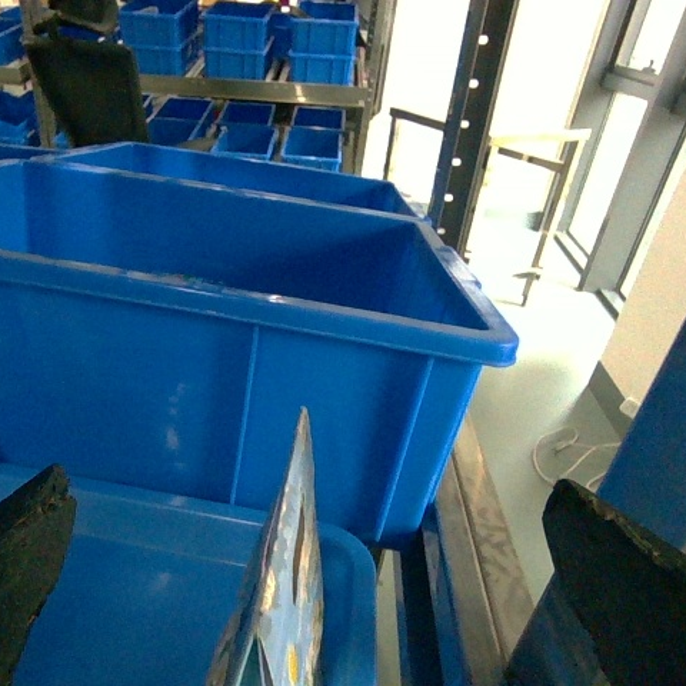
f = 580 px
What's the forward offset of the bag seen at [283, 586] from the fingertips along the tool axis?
4.5cm.

